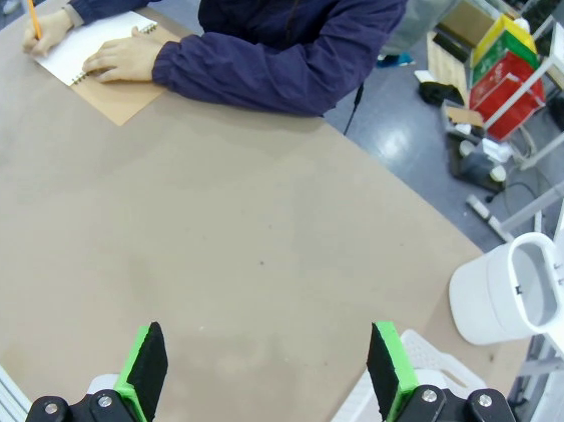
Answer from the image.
**Question:** For this image, determine the depth of the spot at x=274, y=169. Give it in meters. Leave out the unit.
**Answer:** 0.528

**Question:** How distant is the white round container at x=505, y=288 from the spot at x=274, y=169? Give it in meters. Leave out the unit.
**Answer:** 0.354

**Question:** Order the spot at x=175, y=203 and the white round container at x=505, y=288 by distance to the camera: which is closest?
**Answer:** white round container at x=505, y=288

**Question:** Give me the range from the camera to the spot at x=163, y=399. Give it in meters. Leave out the unit.
**Answer:** 0.375

**Question:** Given the spot at x=329, y=229 and the spot at x=539, y=141, return the one farther from the camera.
**Answer:** spot at x=539, y=141

**Question:** Any idea how far the spot at x=14, y=51 is from the spot at x=175, y=203? Give it in meters. Leave out the unit.
**Answer:** 0.500

